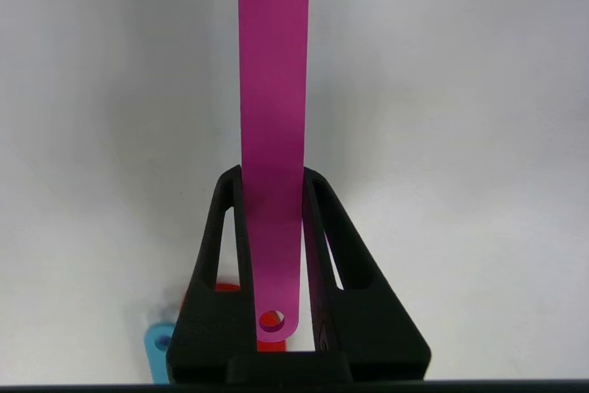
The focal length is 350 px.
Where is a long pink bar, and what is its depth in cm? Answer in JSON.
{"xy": [272, 18], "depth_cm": 9.8}
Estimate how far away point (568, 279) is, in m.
0.174
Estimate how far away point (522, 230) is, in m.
0.165
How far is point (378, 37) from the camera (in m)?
0.139
